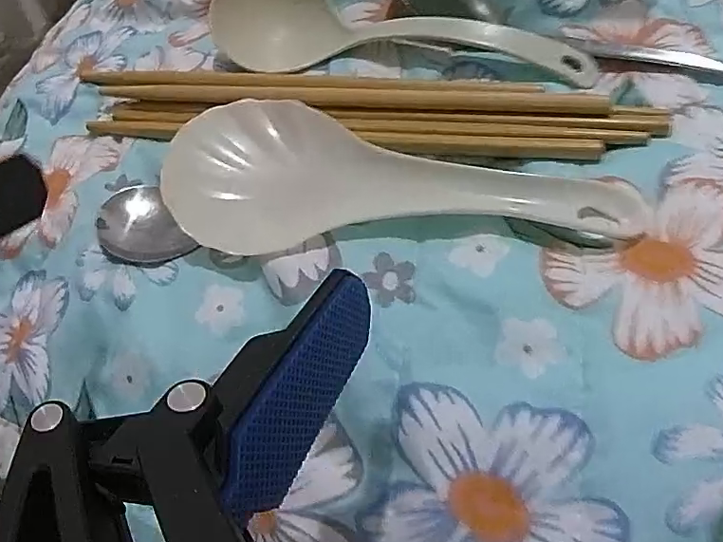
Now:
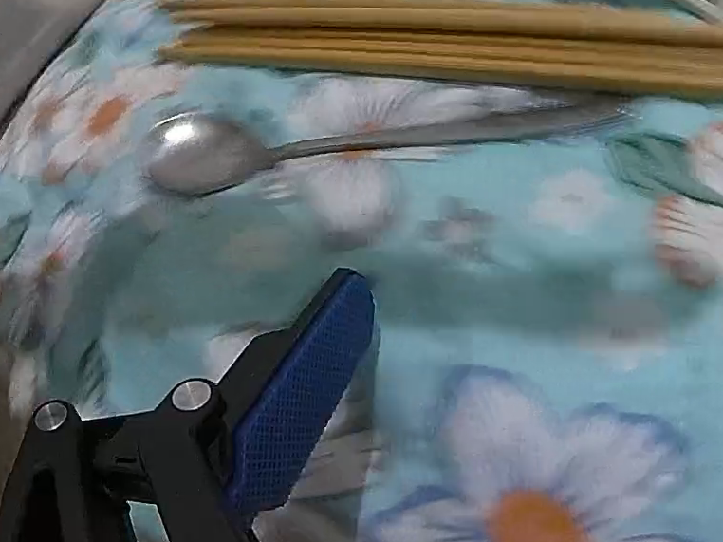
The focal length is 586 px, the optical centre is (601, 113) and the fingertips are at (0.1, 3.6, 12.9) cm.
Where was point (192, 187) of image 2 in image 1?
[152, 256]
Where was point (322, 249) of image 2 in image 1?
[275, 303]
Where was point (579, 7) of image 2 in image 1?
[465, 81]
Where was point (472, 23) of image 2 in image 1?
[377, 100]
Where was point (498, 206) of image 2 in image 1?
[420, 257]
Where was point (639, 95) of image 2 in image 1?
[524, 159]
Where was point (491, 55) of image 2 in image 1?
[395, 129]
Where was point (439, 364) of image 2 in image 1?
[390, 385]
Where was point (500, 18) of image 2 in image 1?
[400, 96]
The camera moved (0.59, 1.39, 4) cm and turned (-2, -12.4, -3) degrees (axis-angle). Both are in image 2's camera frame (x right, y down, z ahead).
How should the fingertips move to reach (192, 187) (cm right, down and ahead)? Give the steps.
Match in image 1: (152, 256)
Lens distortion: too large to triangulate
Estimated depth ≈ 16.3 cm
Right of the camera ≈ -14.0 cm
Down from the camera ≈ 2.5 cm
Offset = (right, down, depth) - fingertips = (-14.0, 2.5, 16.3) - (0.1, 3.6, 12.9) = (-14.1, -1.1, 3.4) cm
Between the fingers? no
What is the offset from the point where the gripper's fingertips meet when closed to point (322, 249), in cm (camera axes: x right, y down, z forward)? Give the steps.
Match in image 1: (275, 303)
Lens distortion: too large to triangulate
Estimated depth ≈ 14.5 cm
Right of the camera ≈ -7.7 cm
Down from the camera ≈ 3.7 cm
Offset = (right, down, depth) - fingertips = (-7.7, 3.7, 14.5) - (0.1, 3.6, 12.9) = (-7.8, 0.1, 1.6) cm
Between the fingers? no
